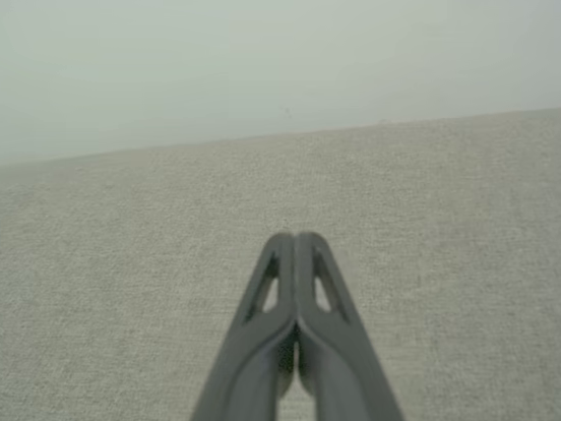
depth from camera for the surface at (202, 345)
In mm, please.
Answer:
Depth: 278 mm.
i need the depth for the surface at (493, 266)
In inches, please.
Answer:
That's 11.2 in.
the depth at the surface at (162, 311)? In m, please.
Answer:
About 0.307 m.
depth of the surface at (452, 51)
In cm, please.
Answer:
62.2 cm.
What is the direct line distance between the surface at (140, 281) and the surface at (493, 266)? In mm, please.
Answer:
Approximately 224 mm.
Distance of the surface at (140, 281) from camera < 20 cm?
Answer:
no
